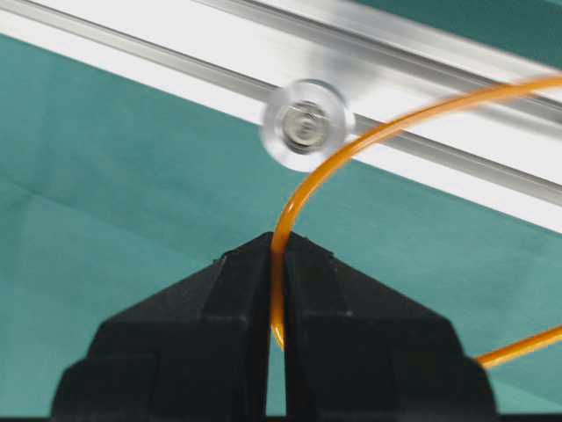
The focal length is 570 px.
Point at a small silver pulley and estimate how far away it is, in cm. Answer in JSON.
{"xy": [309, 120], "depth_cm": 21.1}
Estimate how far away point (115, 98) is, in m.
0.293
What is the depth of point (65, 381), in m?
0.069
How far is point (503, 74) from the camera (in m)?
0.222
